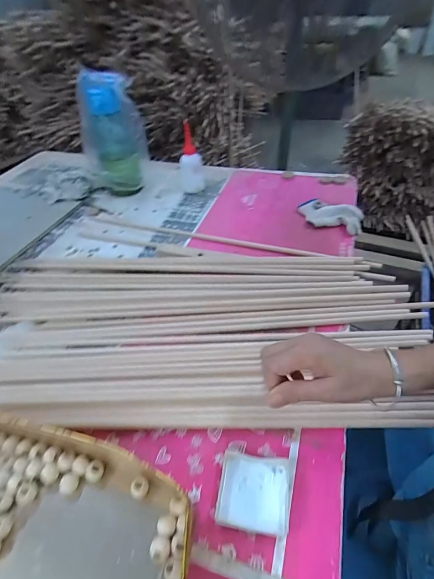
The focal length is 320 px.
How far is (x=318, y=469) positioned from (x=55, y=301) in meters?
0.504

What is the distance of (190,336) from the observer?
52.3 centimetres

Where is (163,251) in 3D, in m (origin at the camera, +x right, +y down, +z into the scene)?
(-0.112, -0.081, 0.676)

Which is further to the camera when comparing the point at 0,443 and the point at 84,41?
the point at 84,41

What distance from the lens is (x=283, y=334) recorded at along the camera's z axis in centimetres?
51.5

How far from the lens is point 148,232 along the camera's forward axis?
2.495 feet

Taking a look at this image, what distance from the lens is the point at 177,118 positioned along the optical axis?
132.2 centimetres

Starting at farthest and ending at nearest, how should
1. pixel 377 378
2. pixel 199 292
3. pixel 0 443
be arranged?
pixel 199 292
pixel 0 443
pixel 377 378

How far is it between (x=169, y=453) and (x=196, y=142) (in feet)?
4.227

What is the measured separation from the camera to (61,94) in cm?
146.2

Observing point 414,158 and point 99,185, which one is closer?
point 99,185

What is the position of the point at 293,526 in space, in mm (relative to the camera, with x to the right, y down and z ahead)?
(80, 249, 339)

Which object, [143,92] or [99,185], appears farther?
[143,92]

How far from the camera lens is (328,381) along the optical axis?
0.326m

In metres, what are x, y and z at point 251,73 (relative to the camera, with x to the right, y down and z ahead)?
(0.221, -1.375, 2.053)

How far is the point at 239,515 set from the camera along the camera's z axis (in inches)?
13.42

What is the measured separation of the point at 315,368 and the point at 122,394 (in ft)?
0.875

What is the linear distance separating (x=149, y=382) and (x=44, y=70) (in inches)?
64.27

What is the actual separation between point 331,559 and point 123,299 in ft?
1.509

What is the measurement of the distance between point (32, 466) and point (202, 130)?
130.0cm

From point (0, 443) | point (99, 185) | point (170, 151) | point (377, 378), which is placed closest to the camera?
point (377, 378)

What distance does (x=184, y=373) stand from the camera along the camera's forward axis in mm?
465

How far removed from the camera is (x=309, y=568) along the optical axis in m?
0.313
